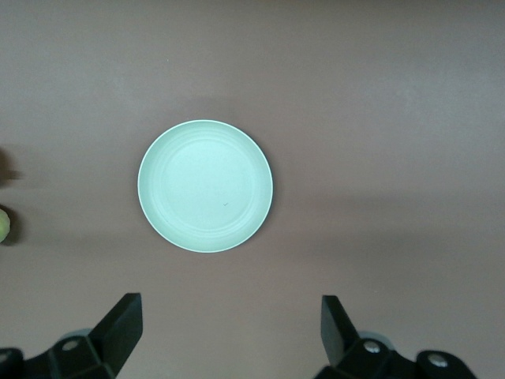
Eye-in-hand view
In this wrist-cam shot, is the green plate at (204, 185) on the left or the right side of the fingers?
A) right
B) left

B

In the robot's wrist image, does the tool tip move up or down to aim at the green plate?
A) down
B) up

B

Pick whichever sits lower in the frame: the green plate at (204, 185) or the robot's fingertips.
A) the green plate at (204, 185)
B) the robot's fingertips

B

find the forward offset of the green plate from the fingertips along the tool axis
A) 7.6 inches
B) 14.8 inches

B

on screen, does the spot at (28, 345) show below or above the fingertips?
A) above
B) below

B

